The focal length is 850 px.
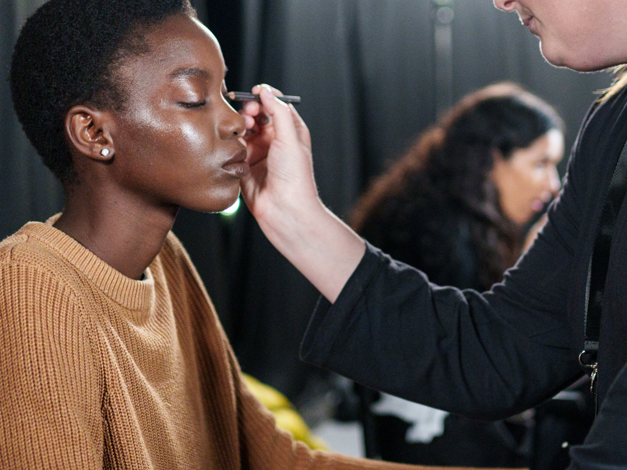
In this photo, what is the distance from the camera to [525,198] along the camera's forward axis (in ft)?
9.27

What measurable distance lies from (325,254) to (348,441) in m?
2.98

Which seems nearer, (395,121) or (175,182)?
(175,182)

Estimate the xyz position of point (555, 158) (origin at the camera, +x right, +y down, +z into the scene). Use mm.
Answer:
(846, -266, 2900)

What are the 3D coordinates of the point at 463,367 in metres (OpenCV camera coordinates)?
(0.21, 0.19, 1.20)

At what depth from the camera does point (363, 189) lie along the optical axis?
5079 millimetres

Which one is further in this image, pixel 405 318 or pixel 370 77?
pixel 370 77

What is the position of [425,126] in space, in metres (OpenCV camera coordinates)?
(0.68, -0.65, 5.08)

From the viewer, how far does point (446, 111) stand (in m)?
5.05

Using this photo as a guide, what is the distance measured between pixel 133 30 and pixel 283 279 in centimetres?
297

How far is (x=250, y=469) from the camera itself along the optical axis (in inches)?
54.8

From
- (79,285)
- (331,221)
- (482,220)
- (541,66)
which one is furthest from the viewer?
(541,66)

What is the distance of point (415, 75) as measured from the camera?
5.05 metres

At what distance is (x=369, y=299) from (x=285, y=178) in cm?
23

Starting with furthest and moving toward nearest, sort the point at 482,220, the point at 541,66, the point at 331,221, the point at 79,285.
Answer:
the point at 541,66
the point at 482,220
the point at 331,221
the point at 79,285

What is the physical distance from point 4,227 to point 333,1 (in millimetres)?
3077

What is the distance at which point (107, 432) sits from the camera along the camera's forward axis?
1.04 meters

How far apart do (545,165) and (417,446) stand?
1125 millimetres

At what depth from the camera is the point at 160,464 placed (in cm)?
113

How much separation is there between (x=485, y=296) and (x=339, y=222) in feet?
0.82

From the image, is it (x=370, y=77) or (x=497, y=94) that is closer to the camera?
(x=497, y=94)

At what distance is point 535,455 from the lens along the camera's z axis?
2253mm

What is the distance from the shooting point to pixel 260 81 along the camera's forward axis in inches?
146
